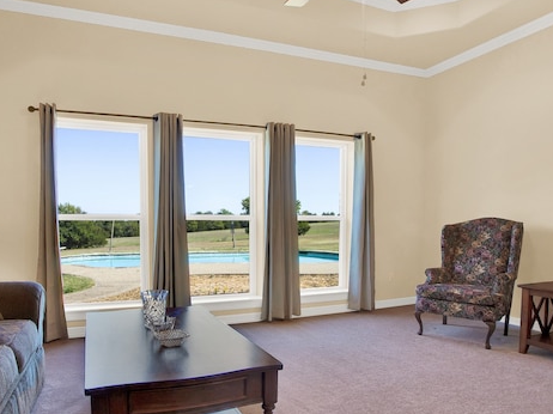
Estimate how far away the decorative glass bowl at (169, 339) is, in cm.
207.2
